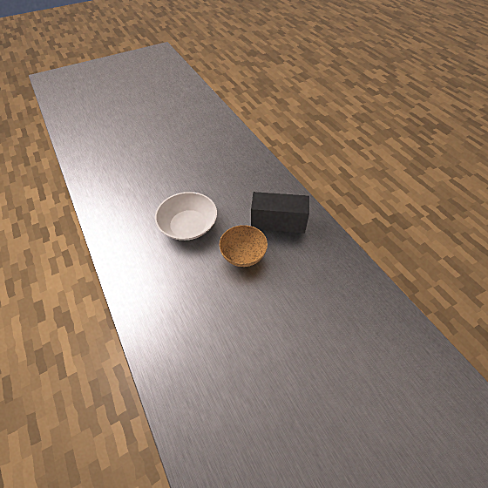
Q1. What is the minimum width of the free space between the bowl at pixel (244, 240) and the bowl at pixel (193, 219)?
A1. roughly 38 mm

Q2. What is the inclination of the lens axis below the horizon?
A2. roughly 54°

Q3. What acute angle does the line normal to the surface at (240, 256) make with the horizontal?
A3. roughly 90°

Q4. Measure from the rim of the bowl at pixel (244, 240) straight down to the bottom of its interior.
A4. roughly 36 mm

